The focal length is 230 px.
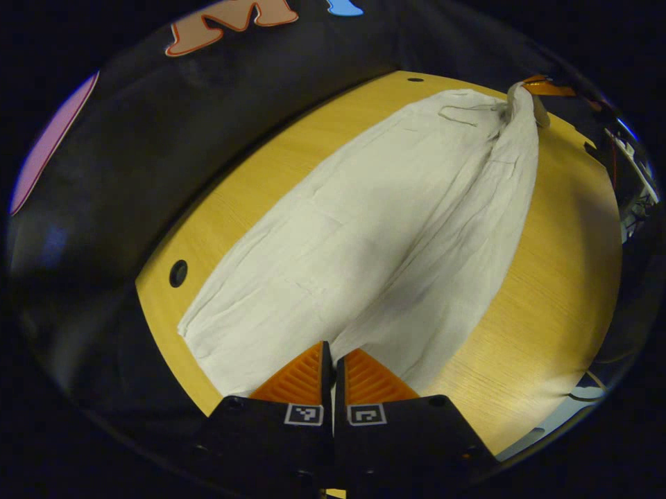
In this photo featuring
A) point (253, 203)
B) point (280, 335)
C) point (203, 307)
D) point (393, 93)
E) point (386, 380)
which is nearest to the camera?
point (386, 380)

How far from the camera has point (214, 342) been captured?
0.780ft

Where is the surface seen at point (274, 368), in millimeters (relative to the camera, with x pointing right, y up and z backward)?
(-65, -148, -206)

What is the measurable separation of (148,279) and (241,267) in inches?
11.03

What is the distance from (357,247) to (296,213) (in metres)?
0.100

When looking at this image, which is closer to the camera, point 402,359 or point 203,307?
point 402,359

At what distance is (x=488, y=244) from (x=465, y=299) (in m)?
0.073

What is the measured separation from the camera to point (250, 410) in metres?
0.060

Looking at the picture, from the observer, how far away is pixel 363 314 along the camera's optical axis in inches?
7.94

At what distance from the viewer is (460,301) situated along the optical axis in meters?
0.178

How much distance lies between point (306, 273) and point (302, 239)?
0.164 feet

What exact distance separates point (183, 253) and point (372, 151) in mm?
386

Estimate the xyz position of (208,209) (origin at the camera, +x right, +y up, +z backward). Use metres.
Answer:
(-0.242, 0.089, -0.378)

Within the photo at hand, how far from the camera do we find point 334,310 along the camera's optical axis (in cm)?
21.9

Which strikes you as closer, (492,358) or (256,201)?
(492,358)

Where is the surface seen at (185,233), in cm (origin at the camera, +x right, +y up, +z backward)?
(-28.9, 3.8, -36.6)

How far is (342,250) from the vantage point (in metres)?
0.248

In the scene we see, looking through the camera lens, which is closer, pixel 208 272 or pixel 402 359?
pixel 402 359

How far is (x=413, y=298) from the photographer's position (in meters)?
0.192

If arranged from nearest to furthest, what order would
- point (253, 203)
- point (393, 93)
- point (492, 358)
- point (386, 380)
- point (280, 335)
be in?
point (386, 380), point (492, 358), point (280, 335), point (253, 203), point (393, 93)

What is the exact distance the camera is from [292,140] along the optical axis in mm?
414

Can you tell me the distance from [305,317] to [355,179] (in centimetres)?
21.1

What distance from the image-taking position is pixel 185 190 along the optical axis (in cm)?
35.3
